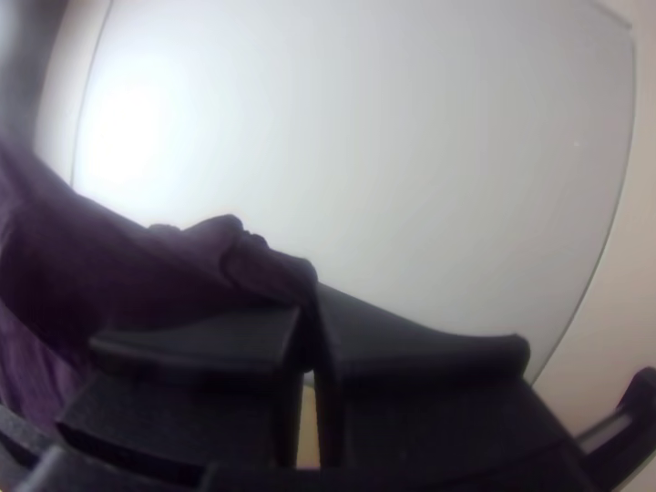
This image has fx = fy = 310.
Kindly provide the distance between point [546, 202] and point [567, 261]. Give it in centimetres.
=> About 17.0 cm.
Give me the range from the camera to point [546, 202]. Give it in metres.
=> Point [546, 202] sits about 0.614 m away.
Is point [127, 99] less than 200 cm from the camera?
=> Yes.
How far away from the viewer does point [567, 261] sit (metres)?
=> Estimated at 0.629 m.
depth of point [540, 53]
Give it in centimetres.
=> Maybe 52.0 cm.
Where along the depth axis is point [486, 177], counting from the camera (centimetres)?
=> Somewhere near 63.8 cm.
